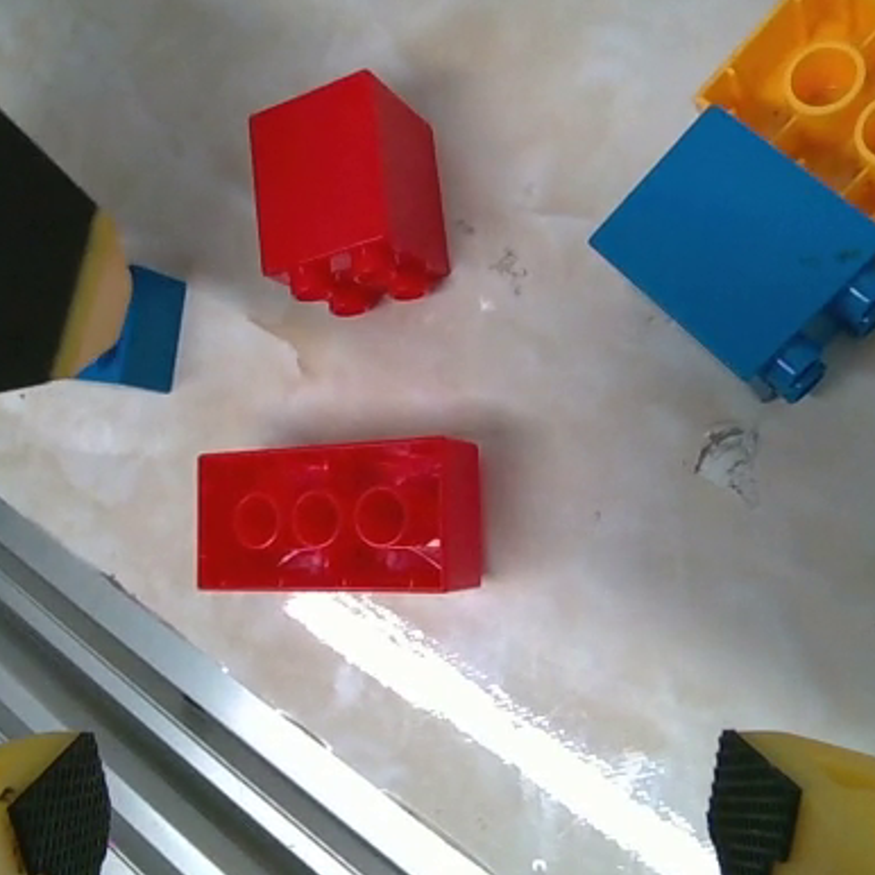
Suppose the long red brick seen at (338, 517) is centered in the frame; which way should the camera turn to center the larger blue brick seen at (735, 250) instead, right or left?
A: right
B: left
-> A
Seen from the camera, does reaching the long red brick seen at (338, 517) from its left put the hand between the larger blue brick seen at (735, 250) and the long red brick seen at (338, 517)?
A: yes
B: no
-> B
